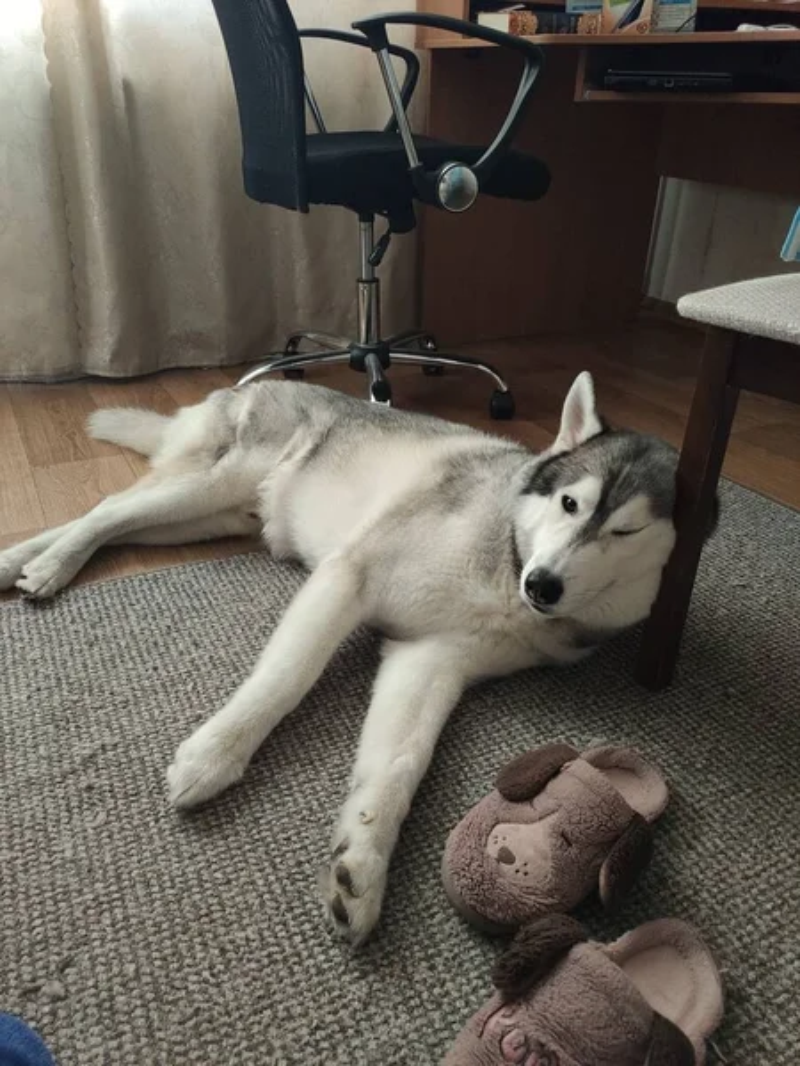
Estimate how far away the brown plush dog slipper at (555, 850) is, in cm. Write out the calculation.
Edge pixels: (445, 843), (651, 843)
True size across the line of sight ~ 26.2 cm
Apparent size = 651 - 445 = 206 px
Focal length ~ 850 px
Depth = focal length * true size / apparent size = 850 * 26.2 / 206 = 108.1 cm
